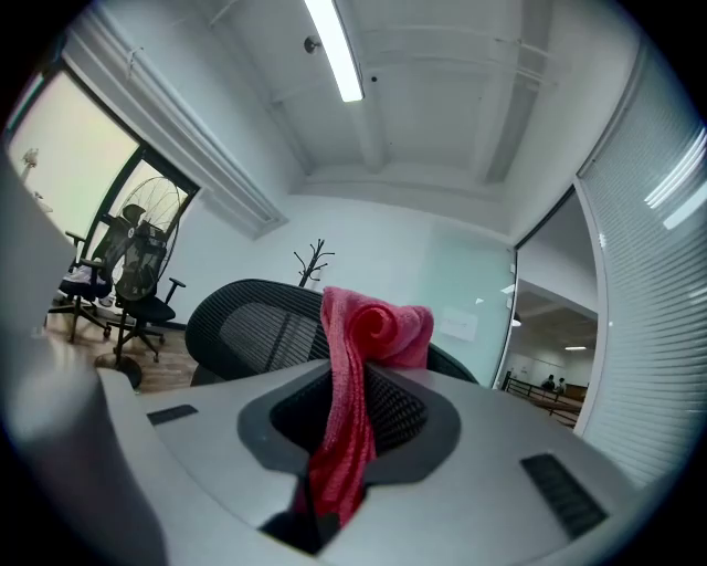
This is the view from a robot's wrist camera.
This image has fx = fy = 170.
From the camera, how far is the point at <492, 205>? Measure in m. approx. 1.58 m
is the point at <347, 174> closer than 4 m to the camera
True or false? true
camera to the point at <502, 357> distance pls
Measure in m. approx. 1.05 m
Could you estimate how far the point at <478, 357> is from the camera? Measure in m. approx. 1.12 m
Now determine: the point at <268, 140> or the point at <455, 286>, which is farther from the camera? the point at <268, 140>
How far from the camera would you say the point at <358, 409> is? Measure in m. approx. 0.08 m
Estimate how far the point at <268, 140> lies from the point at <347, 174> in the physical scene. Measure in m. approx. 1.30 m
